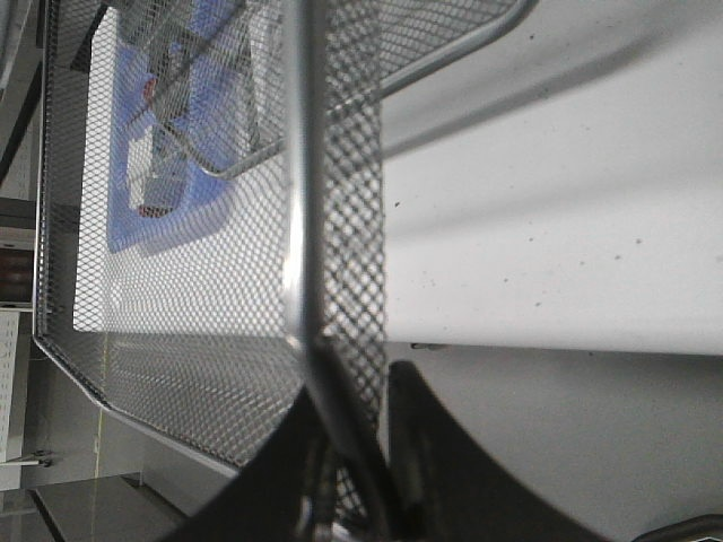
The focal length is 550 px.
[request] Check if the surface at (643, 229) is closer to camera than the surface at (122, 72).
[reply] yes
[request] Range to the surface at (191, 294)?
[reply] approx. 24.4 cm
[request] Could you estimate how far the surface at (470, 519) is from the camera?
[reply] approx. 6.3 cm
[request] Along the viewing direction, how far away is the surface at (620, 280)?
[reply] approx. 16.8 cm
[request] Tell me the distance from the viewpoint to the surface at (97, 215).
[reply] approx. 30.7 cm
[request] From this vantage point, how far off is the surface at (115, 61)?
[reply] approx. 30.5 cm
